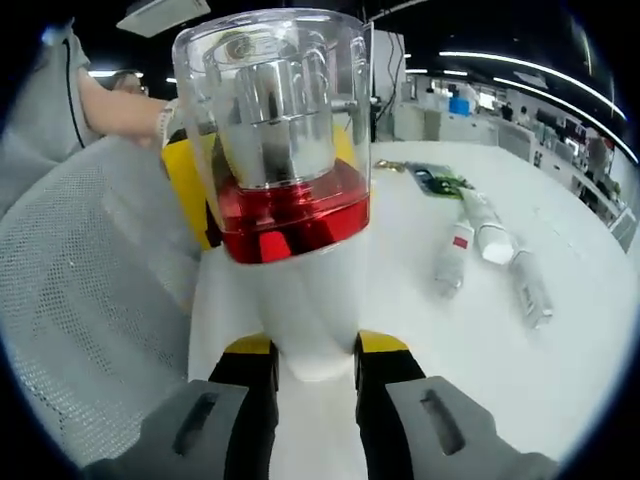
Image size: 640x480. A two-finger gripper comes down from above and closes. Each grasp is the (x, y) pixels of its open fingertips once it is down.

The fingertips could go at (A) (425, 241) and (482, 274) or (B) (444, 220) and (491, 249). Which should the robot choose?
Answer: A

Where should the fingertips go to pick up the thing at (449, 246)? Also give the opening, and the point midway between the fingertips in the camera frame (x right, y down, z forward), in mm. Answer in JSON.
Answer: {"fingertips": [[431, 252], [472, 271]], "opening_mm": 50, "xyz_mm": [135, 21, 181]}

